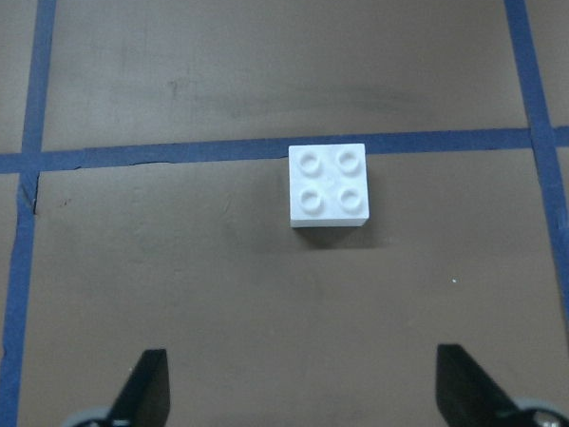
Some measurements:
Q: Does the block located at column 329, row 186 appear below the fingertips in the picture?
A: No.
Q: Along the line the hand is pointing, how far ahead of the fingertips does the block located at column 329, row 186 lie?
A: 2.8 centimeters.
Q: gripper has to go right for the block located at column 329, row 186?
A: Yes.
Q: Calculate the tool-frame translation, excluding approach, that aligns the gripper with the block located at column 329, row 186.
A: Right: 1.4 centimeters; up: 6.0 centimeters.
